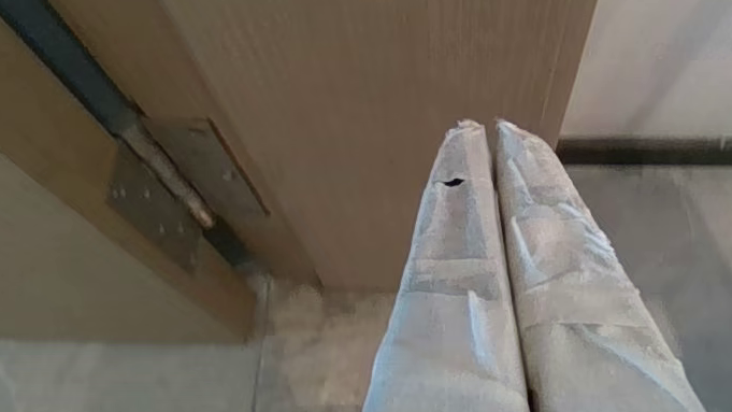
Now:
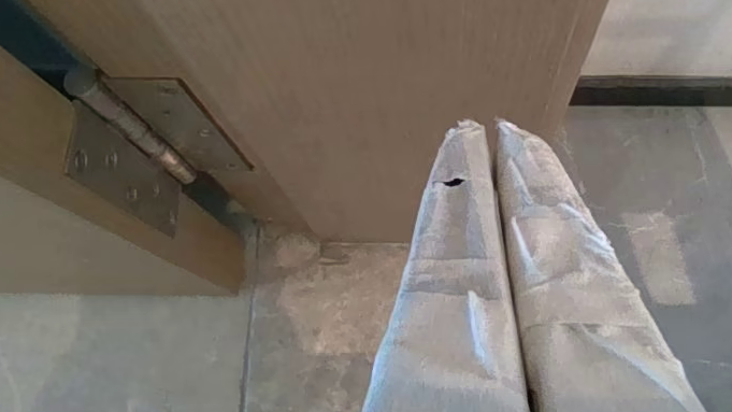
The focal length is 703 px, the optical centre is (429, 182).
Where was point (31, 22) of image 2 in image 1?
[87, 63]
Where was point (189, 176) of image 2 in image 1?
[210, 222]
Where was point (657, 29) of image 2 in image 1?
[641, 92]
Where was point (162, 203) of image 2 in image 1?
[185, 243]
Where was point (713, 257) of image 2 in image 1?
[704, 309]
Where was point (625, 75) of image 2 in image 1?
[614, 138]
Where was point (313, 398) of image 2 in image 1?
out of view
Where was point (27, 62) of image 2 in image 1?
[80, 100]
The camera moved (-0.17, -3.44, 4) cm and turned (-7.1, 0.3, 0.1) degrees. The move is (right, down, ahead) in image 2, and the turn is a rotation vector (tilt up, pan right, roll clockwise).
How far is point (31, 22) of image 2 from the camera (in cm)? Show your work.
In image 1: (87, 63)
Lens distortion: small
With the camera's turn undone = (87, 63) rotated by (7.1, -0.3, -0.1) degrees = (72, -29)
Disparity in y = -29 − 22 = -51 px
Pixels from centre = -29 − 182 = -211 px
Depth = (focal length × move down − pixels from centre × move ahead) ÷ disparity = (703 × (-3.44) − (-211) × 4) ÷ (-51) = (-2418.32 − (-844)) ÷ (-51) = -1574.32 ÷ (-51) = 30.9 cm
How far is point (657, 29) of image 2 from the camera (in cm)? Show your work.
In image 1: (641, 92)
Lens distortion: small
With the camera's turn undone = (641, 92) rotated by (7.1, -0.3, -0.1) degrees = (642, 1)
Disparity in y = 1 − 29 = -28 px
Pixels from centre = 1 − 182 = -181 px
Depth = (focal length × move down − pixels from centre × move ahead) ÷ disparity = (703 × (-3.44) − (-181) × 4) ÷ (-28) = (-2418.32 − (-724)) ÷ (-28) = -1694.32 ÷ (-28) = 60.5 cm
